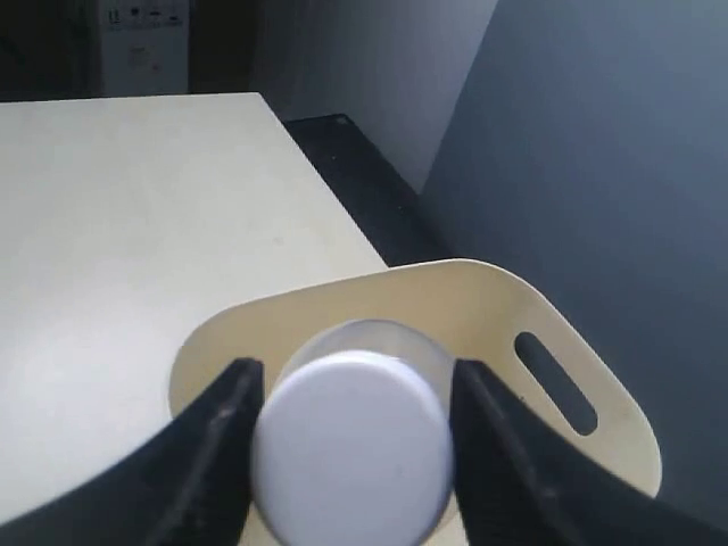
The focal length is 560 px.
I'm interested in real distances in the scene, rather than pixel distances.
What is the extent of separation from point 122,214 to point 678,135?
554 millimetres

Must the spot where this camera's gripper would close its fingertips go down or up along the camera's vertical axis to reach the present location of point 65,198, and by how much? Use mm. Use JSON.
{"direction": "up", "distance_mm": 81}

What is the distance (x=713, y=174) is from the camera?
1.793 ft

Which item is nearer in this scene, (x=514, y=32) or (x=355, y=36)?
(x=514, y=32)

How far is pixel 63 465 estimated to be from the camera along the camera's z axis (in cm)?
36.0

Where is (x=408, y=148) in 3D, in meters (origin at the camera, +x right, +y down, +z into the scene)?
(0.082, -0.178, 0.987)

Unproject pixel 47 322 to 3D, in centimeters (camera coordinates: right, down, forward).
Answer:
(-24.3, 5.6, 43.6)

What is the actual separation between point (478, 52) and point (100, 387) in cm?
62.8

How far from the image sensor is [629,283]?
2.122 ft

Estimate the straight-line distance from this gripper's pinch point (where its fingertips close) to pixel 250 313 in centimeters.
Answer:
20.1

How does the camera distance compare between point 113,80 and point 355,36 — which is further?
point 113,80

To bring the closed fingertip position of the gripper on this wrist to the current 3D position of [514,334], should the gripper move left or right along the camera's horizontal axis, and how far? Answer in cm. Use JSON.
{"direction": "right", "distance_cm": 10.5}

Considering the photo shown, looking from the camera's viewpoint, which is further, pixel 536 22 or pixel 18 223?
pixel 536 22

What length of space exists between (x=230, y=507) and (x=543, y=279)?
732mm

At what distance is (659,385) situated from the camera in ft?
2.096

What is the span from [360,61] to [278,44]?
0.397 meters

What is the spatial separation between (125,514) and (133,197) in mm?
545

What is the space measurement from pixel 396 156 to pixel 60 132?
565 millimetres

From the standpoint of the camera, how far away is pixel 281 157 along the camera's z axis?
67.1 cm

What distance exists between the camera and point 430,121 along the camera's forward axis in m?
0.924

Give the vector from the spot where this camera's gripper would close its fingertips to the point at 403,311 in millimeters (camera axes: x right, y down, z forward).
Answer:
(28, 10, 261)

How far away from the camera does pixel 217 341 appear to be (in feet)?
1.011

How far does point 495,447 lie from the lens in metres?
0.085

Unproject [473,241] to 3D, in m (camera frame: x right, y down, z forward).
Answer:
(0.169, -0.012, 0.851)

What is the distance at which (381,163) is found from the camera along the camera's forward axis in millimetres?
1003

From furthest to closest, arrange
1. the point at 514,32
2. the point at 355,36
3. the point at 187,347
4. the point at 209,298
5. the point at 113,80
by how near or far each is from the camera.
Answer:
1. the point at 113,80
2. the point at 355,36
3. the point at 514,32
4. the point at 209,298
5. the point at 187,347

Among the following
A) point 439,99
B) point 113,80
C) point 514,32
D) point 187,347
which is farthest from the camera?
point 113,80
